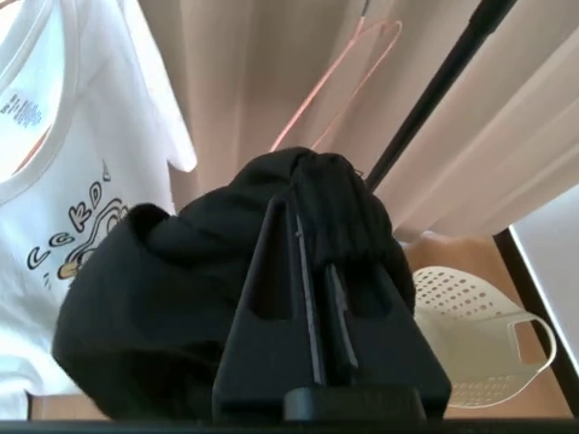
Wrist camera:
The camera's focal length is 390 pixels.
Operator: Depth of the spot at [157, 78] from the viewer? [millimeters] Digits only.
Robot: 524
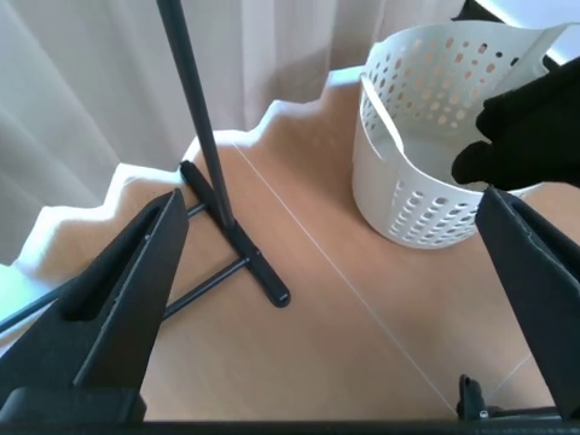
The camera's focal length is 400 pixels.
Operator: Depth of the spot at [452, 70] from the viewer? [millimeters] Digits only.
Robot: 831
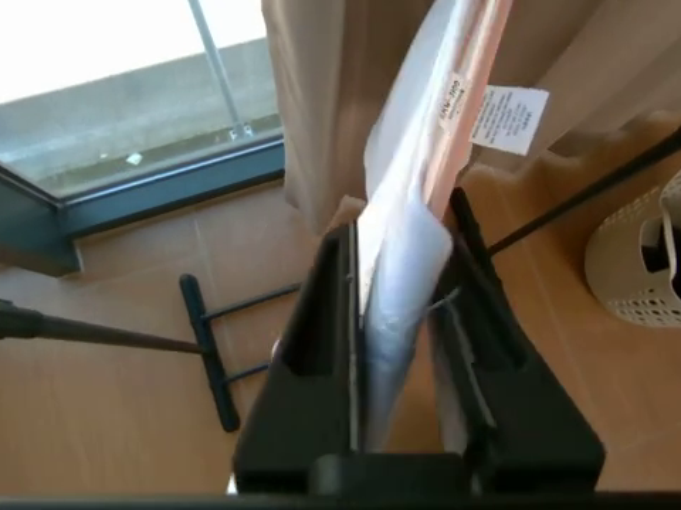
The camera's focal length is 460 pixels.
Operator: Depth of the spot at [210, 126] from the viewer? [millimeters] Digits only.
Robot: 1091
